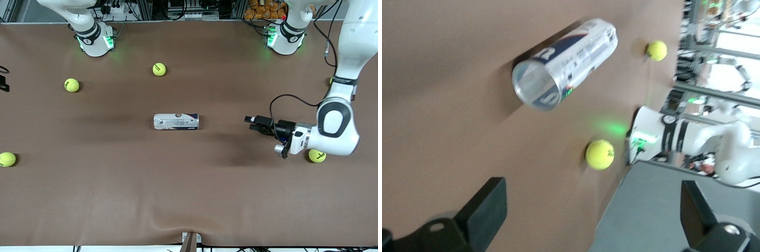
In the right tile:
Q1. Please state the horizontal and vertical adjustment that aligns the gripper's axis with the can @ (566,63). Answer in cm.
A1. left by 5.1 centimetres, up by 7.1 centimetres

Q2. What's the approach distance from the fingertips to the can @ (566,63), in cm?
A2. 23.4 centimetres

